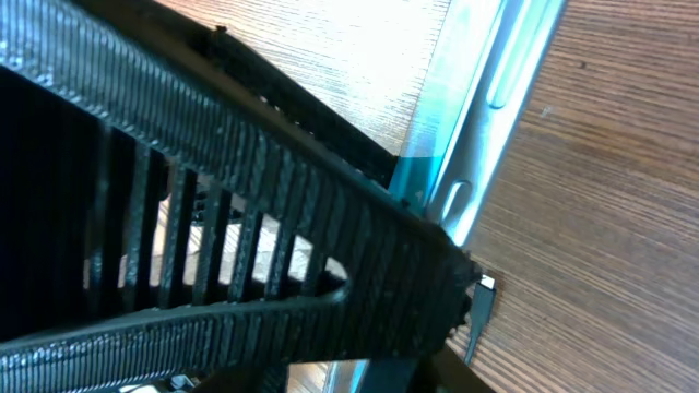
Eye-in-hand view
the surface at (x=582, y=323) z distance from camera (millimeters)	187
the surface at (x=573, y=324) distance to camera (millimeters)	189
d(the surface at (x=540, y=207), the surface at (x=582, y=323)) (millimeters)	65
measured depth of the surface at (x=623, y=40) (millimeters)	164
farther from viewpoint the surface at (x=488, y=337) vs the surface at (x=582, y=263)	surface at (x=488, y=337)
